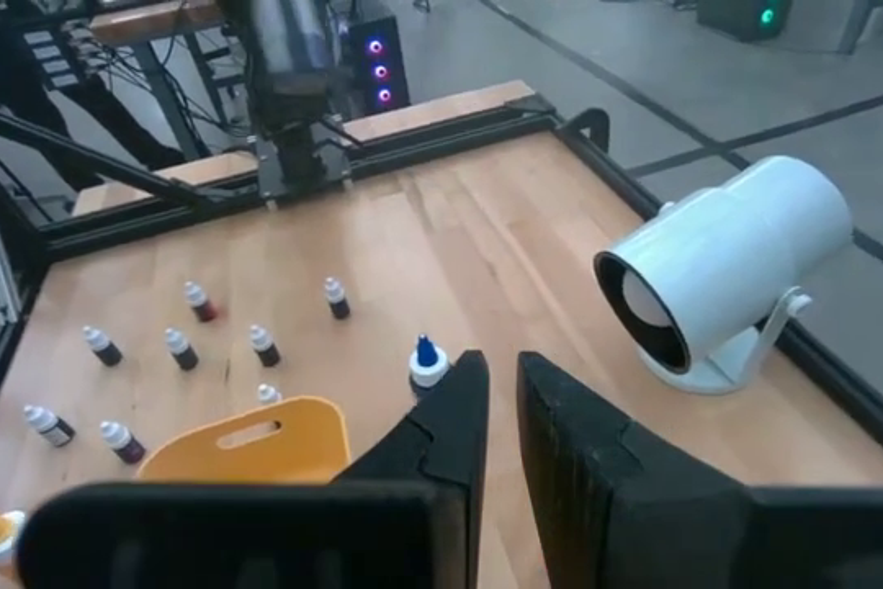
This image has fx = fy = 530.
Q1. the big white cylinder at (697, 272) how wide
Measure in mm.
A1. ~96 millimetres

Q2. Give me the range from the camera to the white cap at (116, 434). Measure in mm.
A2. ~439 millimetres

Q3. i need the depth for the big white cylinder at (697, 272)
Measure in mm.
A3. ~352 millimetres

